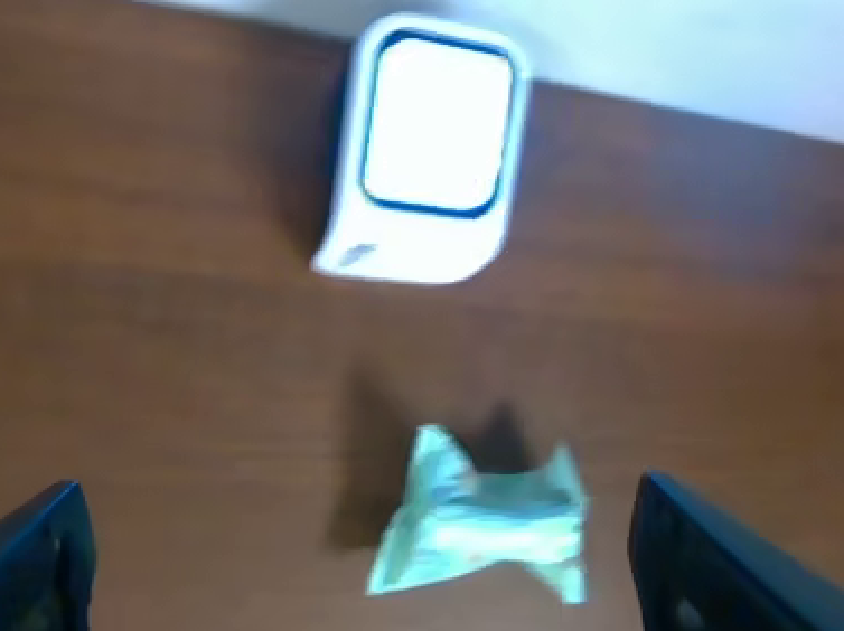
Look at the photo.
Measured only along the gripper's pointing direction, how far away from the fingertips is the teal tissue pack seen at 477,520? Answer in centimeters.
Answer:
18.9cm forward.
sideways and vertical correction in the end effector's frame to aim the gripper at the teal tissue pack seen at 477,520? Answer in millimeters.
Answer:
53mm right; 194mm down.
